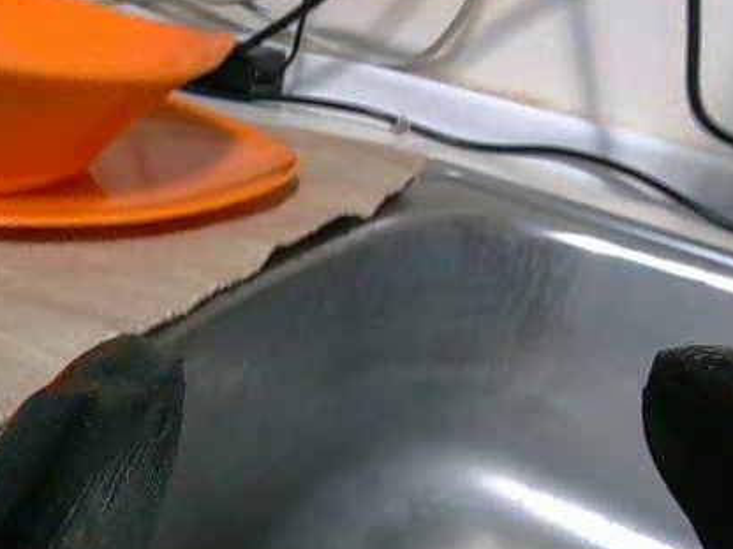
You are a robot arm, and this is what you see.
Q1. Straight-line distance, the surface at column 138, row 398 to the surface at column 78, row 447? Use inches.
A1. Approximately 0.5 inches.

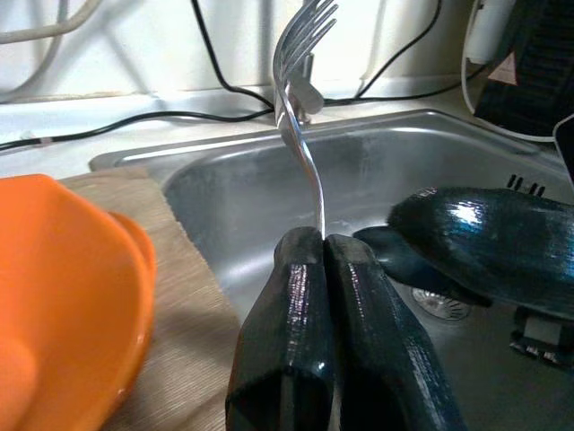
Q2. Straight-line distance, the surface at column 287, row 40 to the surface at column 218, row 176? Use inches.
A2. Approximately 11.3 inches.

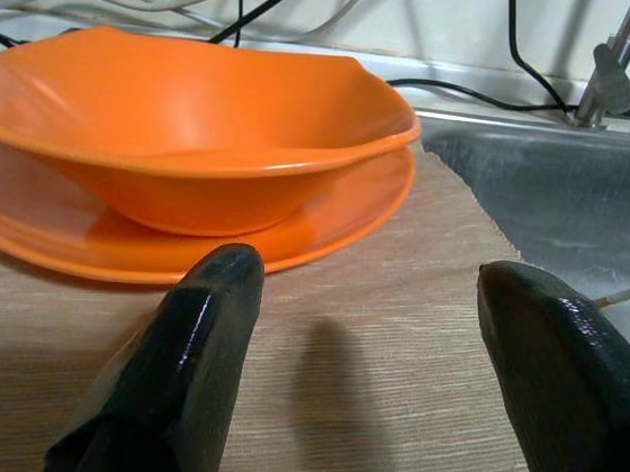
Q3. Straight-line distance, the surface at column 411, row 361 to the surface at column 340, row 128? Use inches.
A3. Approximately 5.6 inches.

